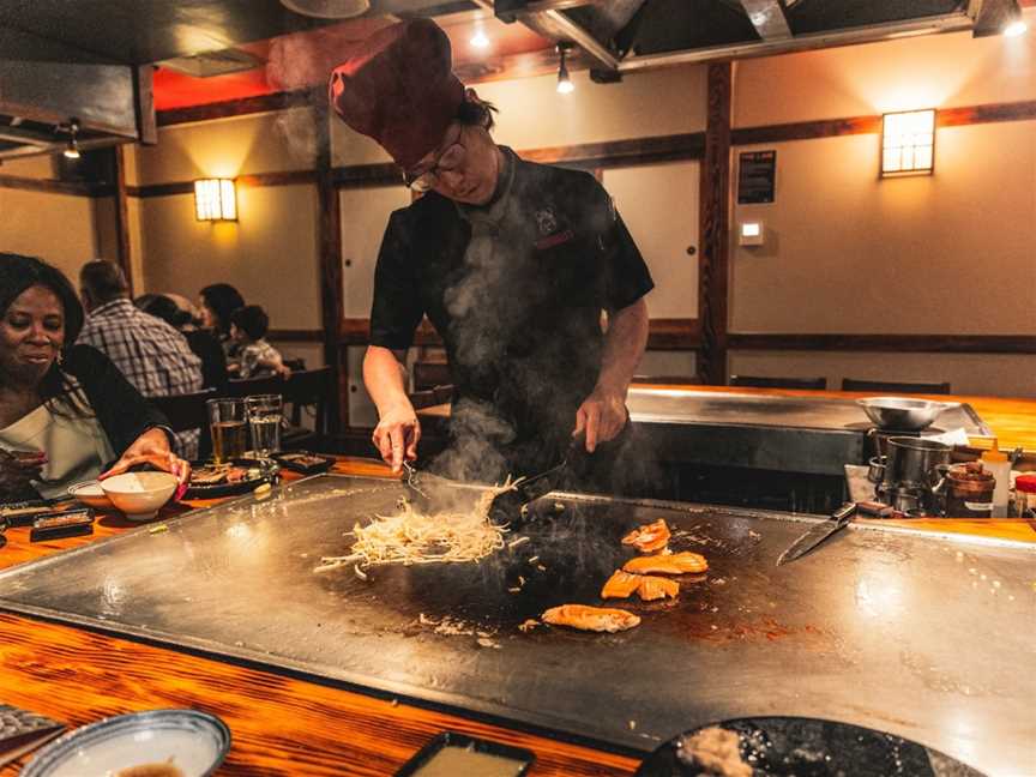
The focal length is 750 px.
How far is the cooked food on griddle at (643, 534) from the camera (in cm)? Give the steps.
Edges: (623, 545), (669, 528)
True size ≈ 11.6 cm
Size in pixels = √((669 − 623)² + (545 − 528)²) = 49 px
Depth = focal length × true size / size in pixels = 750 × 11.6 / 49 = 177.6 cm
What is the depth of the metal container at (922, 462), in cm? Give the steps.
Edges: (885, 460), (950, 460)
True size ≈ 20.5 cm
Size in pixels = 950 − 885 = 65 px
Depth = focal length × true size / size in pixels = 750 × 20.5 / 65 = 236.5 cm
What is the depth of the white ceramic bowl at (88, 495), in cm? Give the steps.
Edges: (69, 490), (114, 508)
True size ≈ 13.7 cm
Size in pixels = √((114 − 69)² + (508 − 490)²) = 48 px
Depth = focal length × true size / size in pixels = 750 × 13.7 / 48 = 214.1 cm
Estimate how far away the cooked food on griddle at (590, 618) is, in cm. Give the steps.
Edges: (541, 614), (640, 623)
True size ≈ 17.9 cm
Size in pixels = √((640 − 541)² + (623 − 614)²) = 99 px
Depth = focal length × true size / size in pixels = 750 × 17.9 / 99 = 135.6 cm
